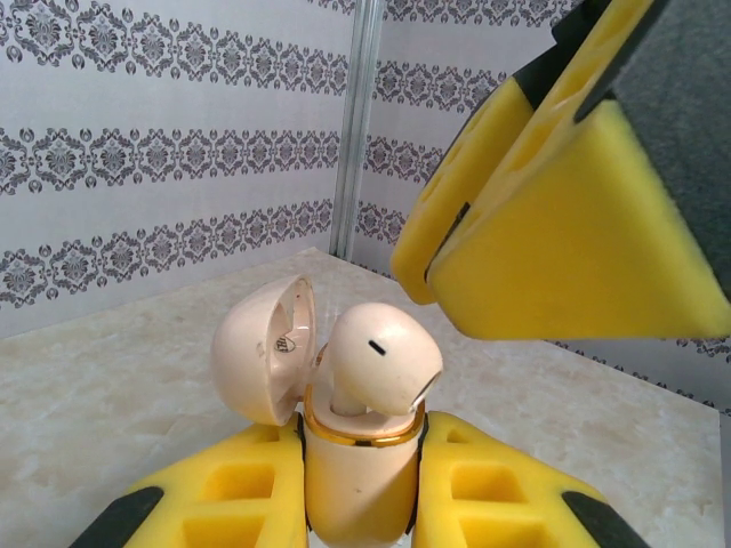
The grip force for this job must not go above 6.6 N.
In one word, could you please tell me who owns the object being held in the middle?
Unknown

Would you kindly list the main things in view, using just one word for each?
Earbud, case, gripper, wallpaper, surface

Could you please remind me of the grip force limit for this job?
The grip force limit is 6.6 N.

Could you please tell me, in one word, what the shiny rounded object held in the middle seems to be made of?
Plastic

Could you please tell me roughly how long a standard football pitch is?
A standard football pitch is about 105 metres long.

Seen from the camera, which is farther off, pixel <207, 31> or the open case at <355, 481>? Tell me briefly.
Pixel <207, 31>.

